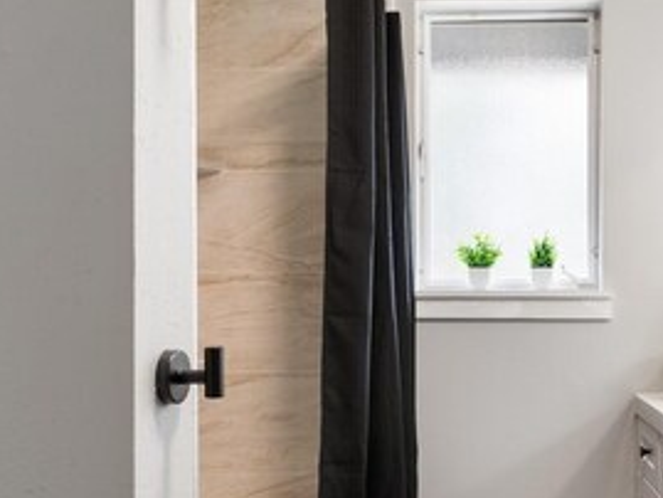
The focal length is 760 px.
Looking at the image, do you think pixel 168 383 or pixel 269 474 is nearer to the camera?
pixel 168 383

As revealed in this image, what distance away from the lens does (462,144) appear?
2504 millimetres

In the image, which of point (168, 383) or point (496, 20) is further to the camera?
point (496, 20)

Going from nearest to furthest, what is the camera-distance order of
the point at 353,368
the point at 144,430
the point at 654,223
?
the point at 144,430
the point at 353,368
the point at 654,223

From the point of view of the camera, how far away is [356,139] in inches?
68.1

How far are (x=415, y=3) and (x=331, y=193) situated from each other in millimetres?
997

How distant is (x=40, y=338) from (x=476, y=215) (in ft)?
6.24

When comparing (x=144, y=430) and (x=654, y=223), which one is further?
(x=654, y=223)

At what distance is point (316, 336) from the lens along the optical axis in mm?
2363

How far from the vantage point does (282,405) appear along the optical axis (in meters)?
2.36

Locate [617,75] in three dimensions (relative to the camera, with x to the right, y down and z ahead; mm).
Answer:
(885, -539, 2291)

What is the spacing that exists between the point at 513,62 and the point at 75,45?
1981mm

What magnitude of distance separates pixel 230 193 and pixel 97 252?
1.74 metres

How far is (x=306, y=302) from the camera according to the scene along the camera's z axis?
7.80 ft

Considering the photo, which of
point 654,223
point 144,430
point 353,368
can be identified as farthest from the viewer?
point 654,223

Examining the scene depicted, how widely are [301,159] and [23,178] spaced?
170cm

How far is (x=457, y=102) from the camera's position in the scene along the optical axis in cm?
253

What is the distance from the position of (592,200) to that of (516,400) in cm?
69

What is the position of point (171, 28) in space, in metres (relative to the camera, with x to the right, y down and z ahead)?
(-0.15, -0.21, 0.80)

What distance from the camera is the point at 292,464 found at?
7.69 feet

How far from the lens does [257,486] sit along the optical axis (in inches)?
92.7

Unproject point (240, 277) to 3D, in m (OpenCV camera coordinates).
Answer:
(-0.26, 0.09, 2.43)

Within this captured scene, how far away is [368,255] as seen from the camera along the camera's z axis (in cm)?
169
